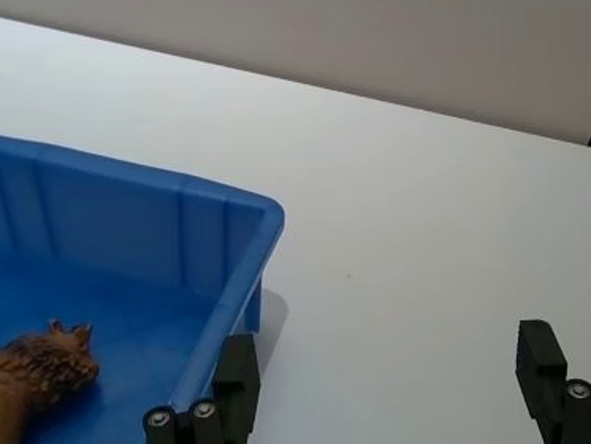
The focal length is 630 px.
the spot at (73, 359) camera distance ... 0.288 m.
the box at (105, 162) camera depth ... 0.319 m.
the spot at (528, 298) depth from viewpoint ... 0.372 m.
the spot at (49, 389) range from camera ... 0.276 m.
